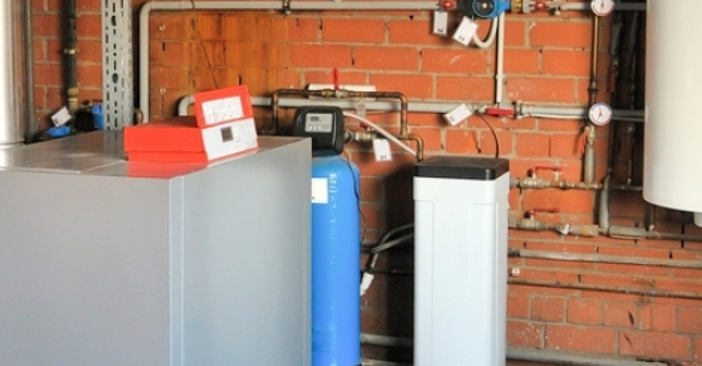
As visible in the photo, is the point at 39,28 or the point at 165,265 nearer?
the point at 165,265

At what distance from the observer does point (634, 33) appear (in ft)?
13.6

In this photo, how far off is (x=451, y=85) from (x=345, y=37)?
377 millimetres

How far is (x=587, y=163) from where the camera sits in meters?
4.21

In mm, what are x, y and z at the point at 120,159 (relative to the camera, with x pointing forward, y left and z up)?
(3132, 548, 54)

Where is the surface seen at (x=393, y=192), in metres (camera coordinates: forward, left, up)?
(4.38, -0.14, -0.03)

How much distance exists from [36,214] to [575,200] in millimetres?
1942

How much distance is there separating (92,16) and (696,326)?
2.22 meters

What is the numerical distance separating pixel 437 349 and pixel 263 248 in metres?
0.84

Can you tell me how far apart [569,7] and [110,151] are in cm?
159

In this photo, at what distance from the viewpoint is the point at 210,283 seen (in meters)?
3.04

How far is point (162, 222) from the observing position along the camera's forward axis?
284 centimetres

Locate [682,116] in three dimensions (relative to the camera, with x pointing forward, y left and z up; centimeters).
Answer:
(378, -91, 19)

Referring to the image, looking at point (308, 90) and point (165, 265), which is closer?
point (165, 265)

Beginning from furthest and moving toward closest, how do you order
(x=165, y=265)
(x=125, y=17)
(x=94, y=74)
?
(x=94, y=74), (x=125, y=17), (x=165, y=265)

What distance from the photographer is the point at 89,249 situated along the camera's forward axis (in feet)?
9.49

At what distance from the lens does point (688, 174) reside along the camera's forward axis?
3.80 metres

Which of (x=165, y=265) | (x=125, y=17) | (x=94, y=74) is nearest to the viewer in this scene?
(x=165, y=265)

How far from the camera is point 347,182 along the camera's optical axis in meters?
4.03

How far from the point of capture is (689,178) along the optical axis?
380 centimetres

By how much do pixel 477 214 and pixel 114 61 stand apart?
1144mm

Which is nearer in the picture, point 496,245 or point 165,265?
point 165,265

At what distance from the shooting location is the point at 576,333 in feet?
14.2
